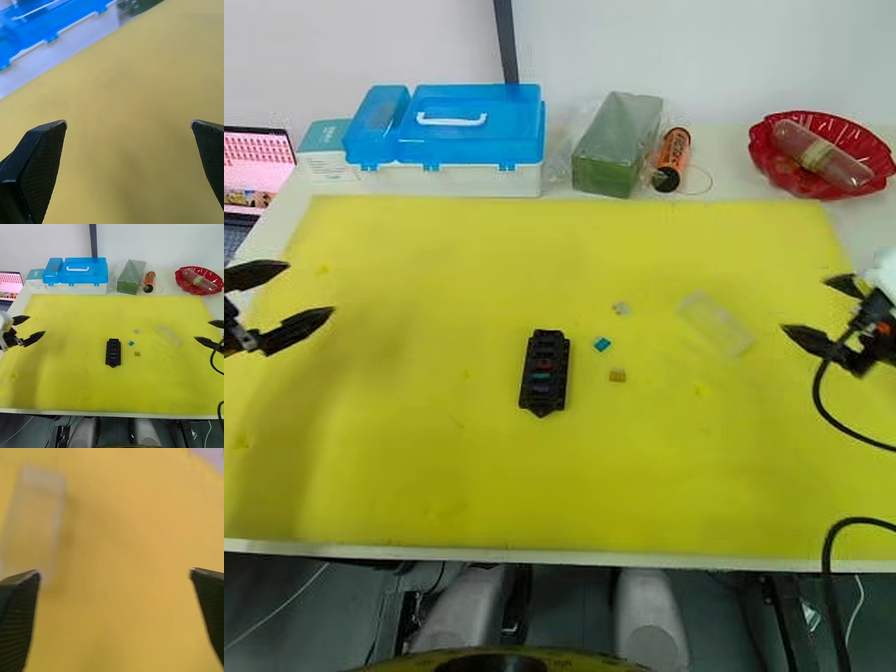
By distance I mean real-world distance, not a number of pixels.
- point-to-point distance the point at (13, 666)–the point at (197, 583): 7.5 cm
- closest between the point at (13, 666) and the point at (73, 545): the point at (13, 666)
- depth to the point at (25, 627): 7.9 cm
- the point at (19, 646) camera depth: 7.2 cm
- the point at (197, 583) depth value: 10.1 cm
